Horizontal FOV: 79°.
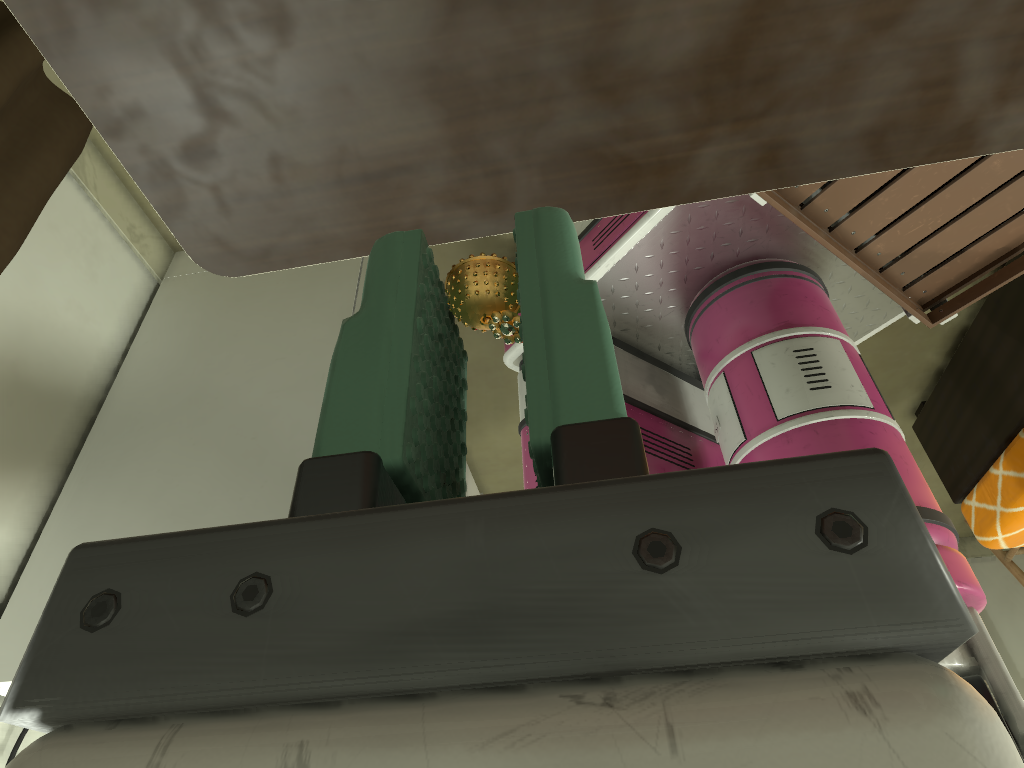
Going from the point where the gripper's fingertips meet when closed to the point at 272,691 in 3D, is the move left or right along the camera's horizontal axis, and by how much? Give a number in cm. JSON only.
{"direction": "left", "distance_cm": 1.8}

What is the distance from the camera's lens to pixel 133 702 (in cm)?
6.1

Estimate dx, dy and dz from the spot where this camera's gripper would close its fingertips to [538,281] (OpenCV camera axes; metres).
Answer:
(0.009, 0.002, -0.029)

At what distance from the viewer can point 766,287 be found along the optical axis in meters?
0.925

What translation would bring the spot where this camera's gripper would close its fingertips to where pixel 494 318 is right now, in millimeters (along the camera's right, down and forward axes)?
(2, 6, -10)

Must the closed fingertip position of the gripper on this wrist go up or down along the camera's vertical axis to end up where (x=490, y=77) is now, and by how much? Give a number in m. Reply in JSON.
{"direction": "up", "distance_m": 0.114}

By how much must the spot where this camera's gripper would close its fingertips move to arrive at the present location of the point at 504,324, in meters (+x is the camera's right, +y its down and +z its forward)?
(0.004, 0.008, -0.010)

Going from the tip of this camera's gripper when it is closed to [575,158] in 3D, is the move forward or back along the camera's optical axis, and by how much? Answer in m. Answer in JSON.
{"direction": "forward", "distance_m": 0.170}

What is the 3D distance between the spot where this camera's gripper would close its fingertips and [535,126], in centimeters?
18.6

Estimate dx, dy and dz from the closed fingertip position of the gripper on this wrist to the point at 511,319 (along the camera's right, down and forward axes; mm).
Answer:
(5, 7, -11)

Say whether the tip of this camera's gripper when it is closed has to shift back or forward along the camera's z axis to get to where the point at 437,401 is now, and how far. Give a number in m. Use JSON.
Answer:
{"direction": "back", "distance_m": 0.021}

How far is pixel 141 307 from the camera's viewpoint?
3.704 ft

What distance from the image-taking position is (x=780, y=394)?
0.813 meters

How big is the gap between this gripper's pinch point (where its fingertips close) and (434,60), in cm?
17.9

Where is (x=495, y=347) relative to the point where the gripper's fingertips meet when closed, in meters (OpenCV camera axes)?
(-0.035, -0.069, 1.357)

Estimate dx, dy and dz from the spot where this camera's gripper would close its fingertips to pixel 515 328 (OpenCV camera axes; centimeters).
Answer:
(0.6, 0.8, -0.9)

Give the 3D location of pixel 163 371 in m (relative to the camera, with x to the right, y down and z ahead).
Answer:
(-0.572, -0.021, 1.015)
